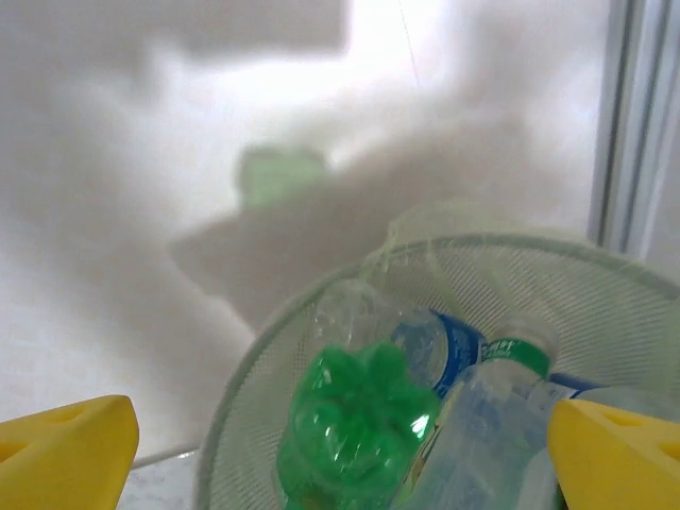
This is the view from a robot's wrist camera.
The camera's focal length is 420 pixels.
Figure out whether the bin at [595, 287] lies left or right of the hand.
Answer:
right
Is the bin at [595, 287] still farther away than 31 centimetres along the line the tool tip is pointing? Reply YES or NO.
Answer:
NO
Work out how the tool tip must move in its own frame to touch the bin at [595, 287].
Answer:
right: 14.9 centimetres, then down: 4.6 centimetres, then forward: 14.7 centimetres
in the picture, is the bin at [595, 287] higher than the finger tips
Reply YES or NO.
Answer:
YES
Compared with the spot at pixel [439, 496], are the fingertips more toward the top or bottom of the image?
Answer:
top
